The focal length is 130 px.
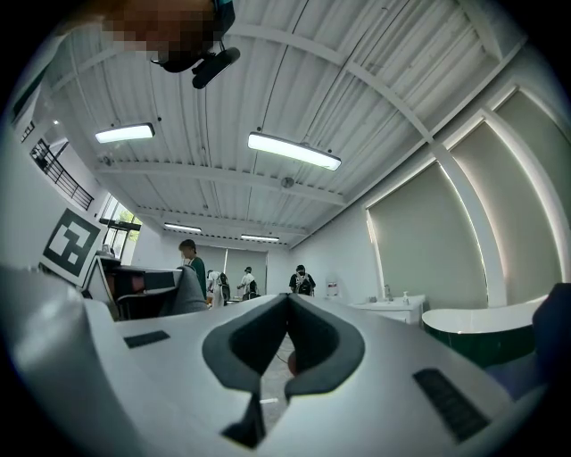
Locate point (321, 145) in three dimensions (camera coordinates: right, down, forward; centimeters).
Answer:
(47.4, -120.1, 171.5)

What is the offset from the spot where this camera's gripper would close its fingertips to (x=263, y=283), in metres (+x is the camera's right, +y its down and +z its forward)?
(-0.997, 2.151, 5.080)

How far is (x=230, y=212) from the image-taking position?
138.33 inches

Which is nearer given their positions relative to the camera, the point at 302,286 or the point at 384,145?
the point at 384,145

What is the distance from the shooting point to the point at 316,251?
4.112 meters

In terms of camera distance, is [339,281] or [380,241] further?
[339,281]

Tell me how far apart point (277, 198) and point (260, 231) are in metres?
1.936

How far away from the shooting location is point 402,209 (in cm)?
186.9

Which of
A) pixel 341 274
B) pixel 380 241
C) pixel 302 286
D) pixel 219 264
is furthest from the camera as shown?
pixel 219 264

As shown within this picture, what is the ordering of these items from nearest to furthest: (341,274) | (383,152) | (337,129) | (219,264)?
(337,129) → (383,152) → (341,274) → (219,264)

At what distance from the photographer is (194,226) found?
13.005 ft

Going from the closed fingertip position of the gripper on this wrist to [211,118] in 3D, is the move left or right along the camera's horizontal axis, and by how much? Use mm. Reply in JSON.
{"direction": "left", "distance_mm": 961}

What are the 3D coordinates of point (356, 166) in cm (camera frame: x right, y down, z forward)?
(116.2, -107.1, 204.2)

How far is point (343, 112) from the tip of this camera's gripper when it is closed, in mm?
1966

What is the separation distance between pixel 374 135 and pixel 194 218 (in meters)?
4.626

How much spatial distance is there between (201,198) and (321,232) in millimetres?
3396

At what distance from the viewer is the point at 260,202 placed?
10.110ft

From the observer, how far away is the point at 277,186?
2.313 meters

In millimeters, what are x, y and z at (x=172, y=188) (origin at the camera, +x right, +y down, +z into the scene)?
(-2608, -907, 2418)

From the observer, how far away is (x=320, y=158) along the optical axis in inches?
61.36

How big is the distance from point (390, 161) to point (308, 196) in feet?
5.184

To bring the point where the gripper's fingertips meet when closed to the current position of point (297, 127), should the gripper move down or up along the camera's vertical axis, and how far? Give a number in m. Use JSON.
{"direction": "up", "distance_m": 1.349}

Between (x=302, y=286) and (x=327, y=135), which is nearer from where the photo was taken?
(x=327, y=135)

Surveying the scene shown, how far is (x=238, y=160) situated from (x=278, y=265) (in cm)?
425.9

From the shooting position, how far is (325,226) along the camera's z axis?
385.5cm

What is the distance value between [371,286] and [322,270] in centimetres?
160.4

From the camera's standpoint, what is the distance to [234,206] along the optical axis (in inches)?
126.54
